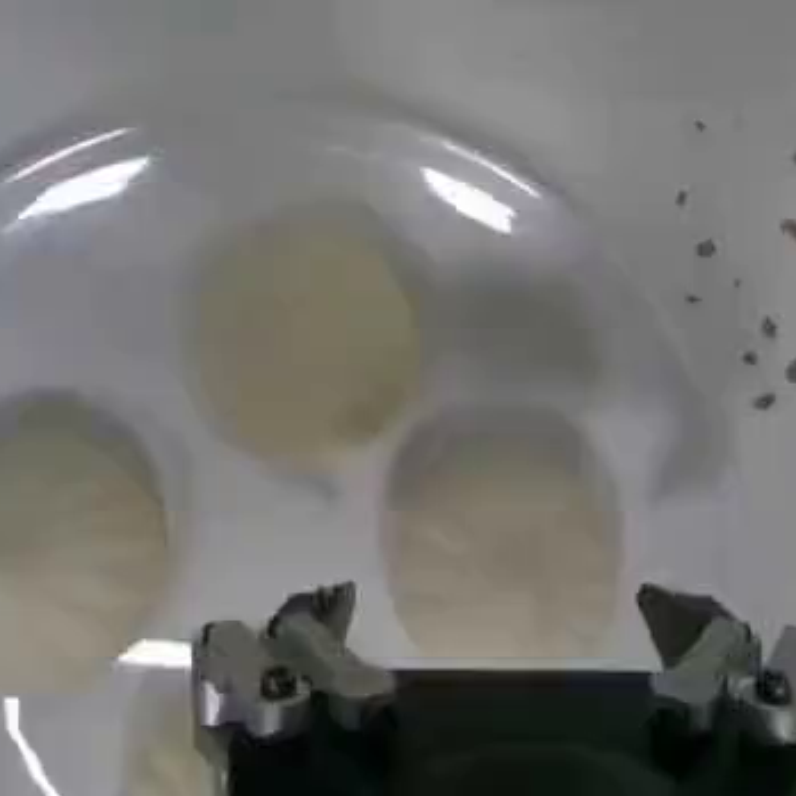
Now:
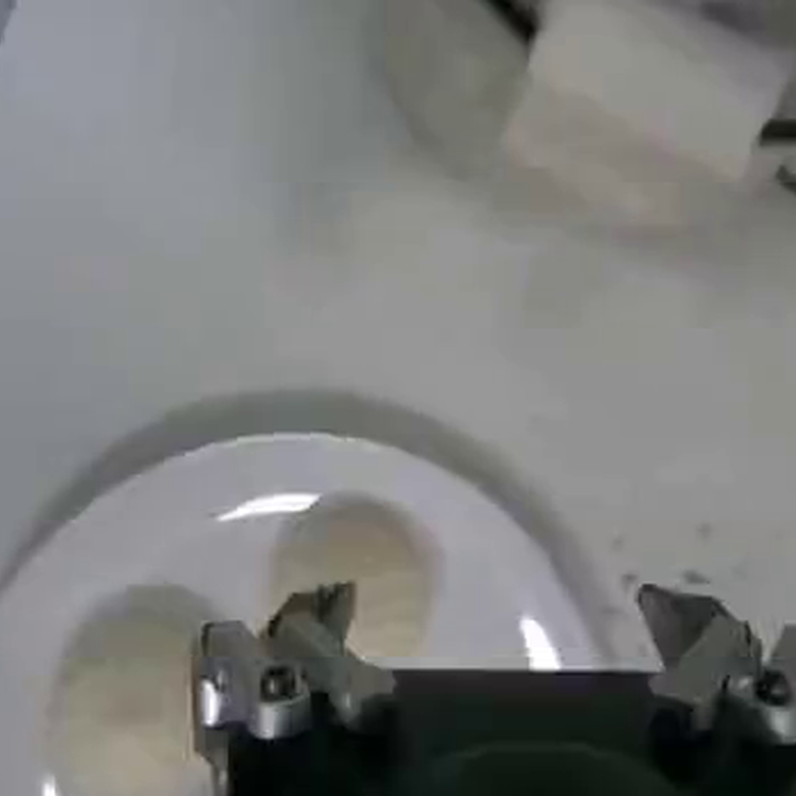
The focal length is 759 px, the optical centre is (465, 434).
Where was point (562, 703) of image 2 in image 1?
on the gripper
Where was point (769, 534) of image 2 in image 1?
out of view
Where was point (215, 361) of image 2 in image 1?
[34, 65]
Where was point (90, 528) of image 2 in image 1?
out of view
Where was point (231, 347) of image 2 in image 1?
[52, 42]
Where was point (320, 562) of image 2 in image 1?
[253, 309]
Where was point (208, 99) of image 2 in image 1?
out of view
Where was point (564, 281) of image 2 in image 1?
out of view
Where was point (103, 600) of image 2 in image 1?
out of view
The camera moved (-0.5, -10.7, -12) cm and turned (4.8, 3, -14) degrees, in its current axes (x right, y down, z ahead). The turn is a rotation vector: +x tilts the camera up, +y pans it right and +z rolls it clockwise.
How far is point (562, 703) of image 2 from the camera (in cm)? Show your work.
Match in image 1: it moves with the camera, so can't triangulate
Depth by eye ≈ 13.2 cm
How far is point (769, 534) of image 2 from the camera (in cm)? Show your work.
Match in image 1: out of view, so can't triangulate
Depth by eye ≈ 44.6 cm
